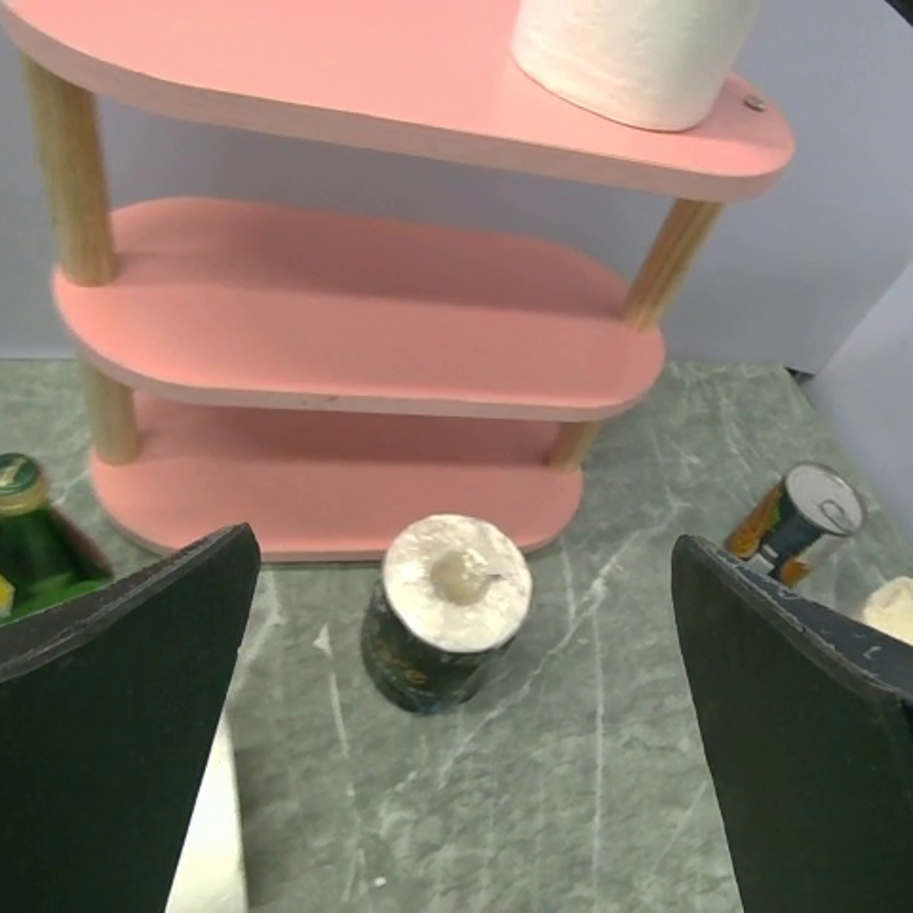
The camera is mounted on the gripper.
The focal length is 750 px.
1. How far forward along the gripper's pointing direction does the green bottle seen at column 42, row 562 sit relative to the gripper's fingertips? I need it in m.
0.121
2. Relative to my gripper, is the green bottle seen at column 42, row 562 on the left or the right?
left
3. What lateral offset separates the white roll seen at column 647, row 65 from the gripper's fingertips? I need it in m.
right: 0.075
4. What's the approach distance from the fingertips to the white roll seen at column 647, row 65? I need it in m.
0.277
